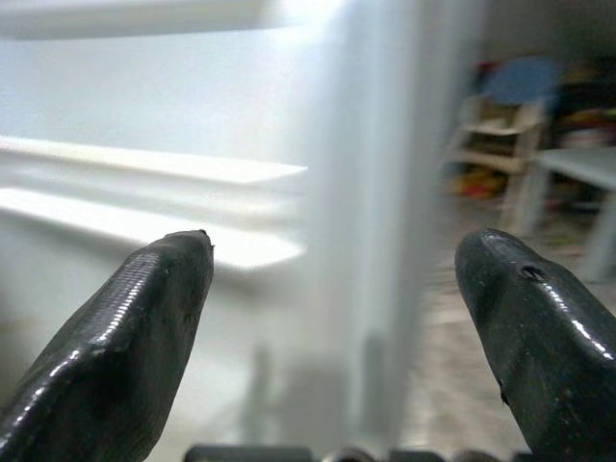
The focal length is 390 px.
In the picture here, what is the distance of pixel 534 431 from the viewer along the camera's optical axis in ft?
0.236

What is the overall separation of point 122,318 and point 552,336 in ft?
0.236

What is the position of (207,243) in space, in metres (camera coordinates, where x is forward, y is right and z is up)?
(0.102, -0.027, -0.003)

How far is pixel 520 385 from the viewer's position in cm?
7.6

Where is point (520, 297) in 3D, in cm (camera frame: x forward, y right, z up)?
(7.6, 4.1, -1.3)

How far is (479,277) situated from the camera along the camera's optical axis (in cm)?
9.0

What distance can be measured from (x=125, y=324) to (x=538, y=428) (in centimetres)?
7.4

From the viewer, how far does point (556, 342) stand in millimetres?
66

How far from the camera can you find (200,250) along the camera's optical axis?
95mm

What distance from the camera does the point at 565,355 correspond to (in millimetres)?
64

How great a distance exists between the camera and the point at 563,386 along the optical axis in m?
0.063

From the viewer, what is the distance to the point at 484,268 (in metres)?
0.087

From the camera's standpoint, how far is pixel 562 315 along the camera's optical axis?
6.6 centimetres

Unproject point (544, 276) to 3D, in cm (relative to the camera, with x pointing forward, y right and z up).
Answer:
(7.0, 4.2, -0.8)
